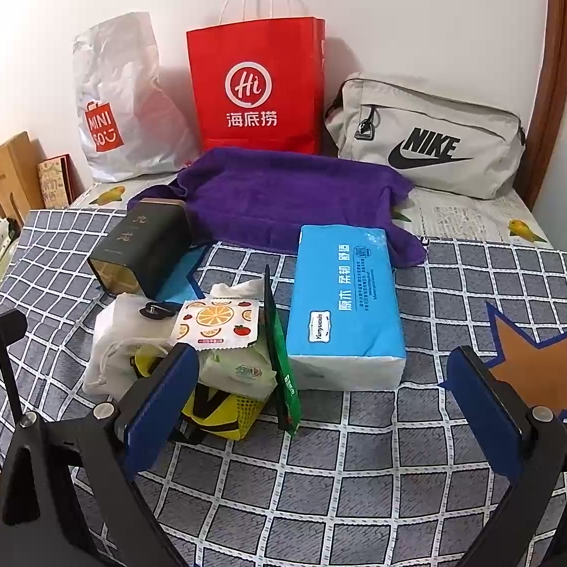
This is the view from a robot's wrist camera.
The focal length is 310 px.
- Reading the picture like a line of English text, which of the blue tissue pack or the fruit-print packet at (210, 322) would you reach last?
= the blue tissue pack
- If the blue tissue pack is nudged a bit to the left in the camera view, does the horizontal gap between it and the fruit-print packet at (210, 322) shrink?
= yes
